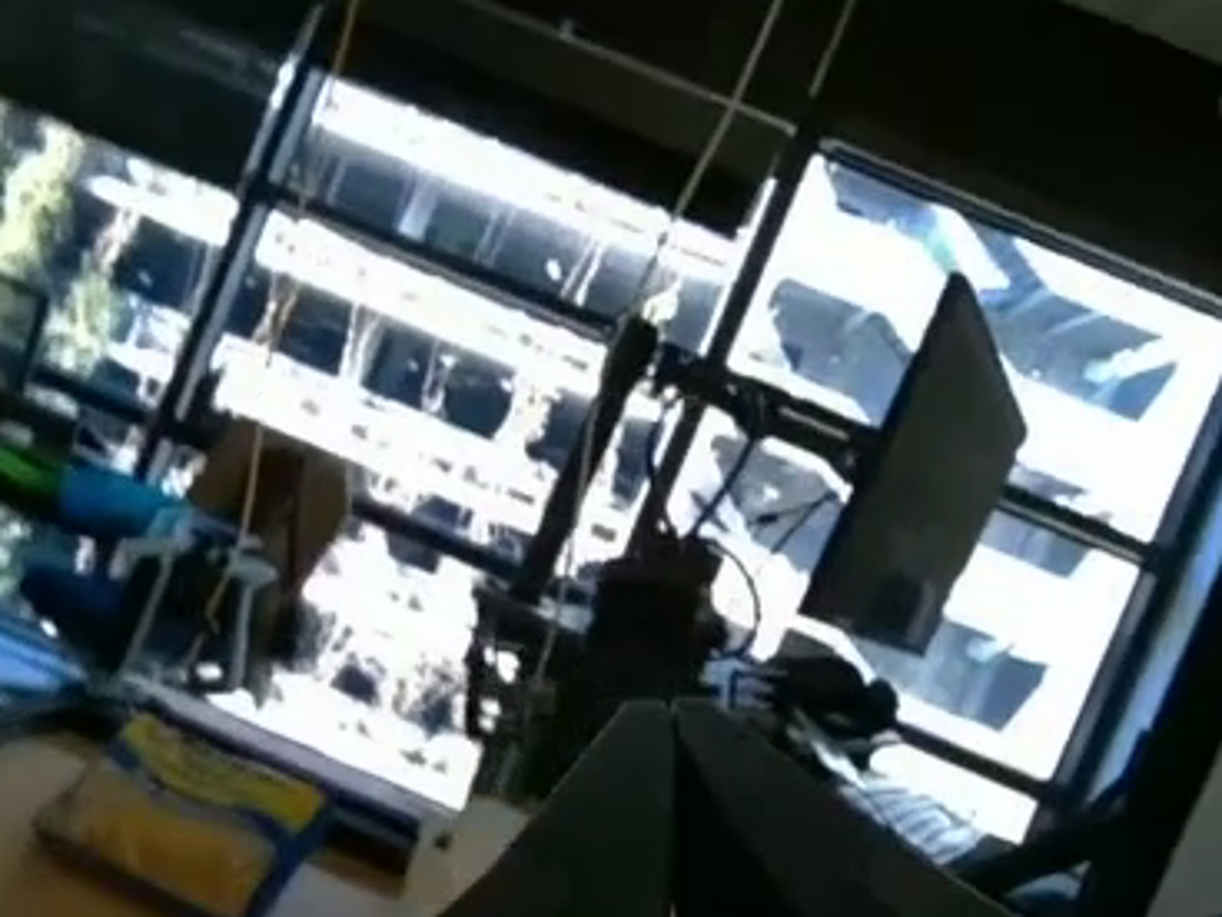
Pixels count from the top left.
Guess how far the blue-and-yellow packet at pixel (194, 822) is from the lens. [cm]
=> The blue-and-yellow packet at pixel (194, 822) sits about 60.1 centimeters away.
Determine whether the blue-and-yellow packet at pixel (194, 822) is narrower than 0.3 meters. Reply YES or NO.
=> YES
